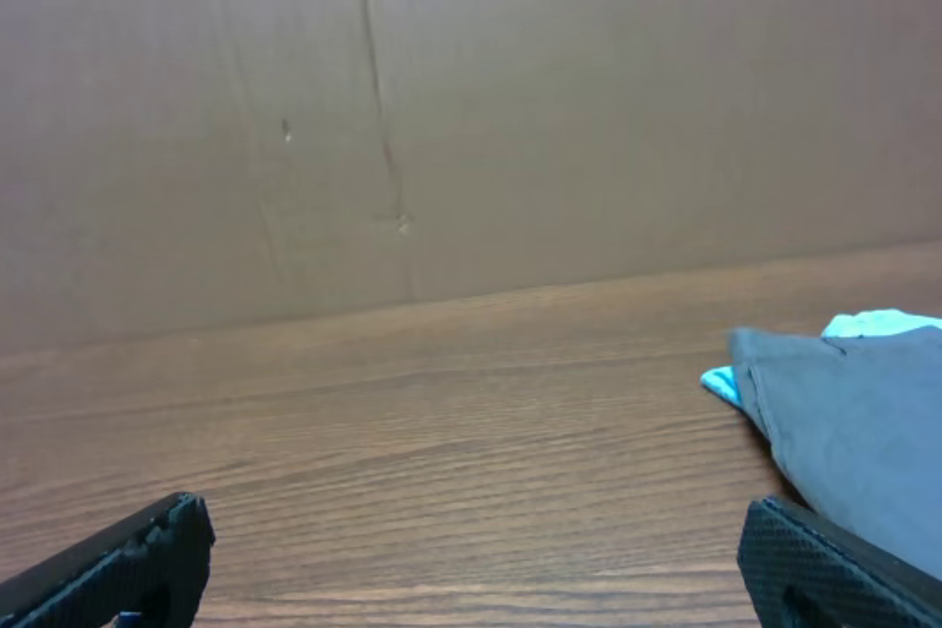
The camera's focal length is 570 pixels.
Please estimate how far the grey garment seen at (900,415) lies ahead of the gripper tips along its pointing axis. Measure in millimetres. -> 190mm
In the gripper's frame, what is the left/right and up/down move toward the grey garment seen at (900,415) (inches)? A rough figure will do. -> 9in right, then 4in down
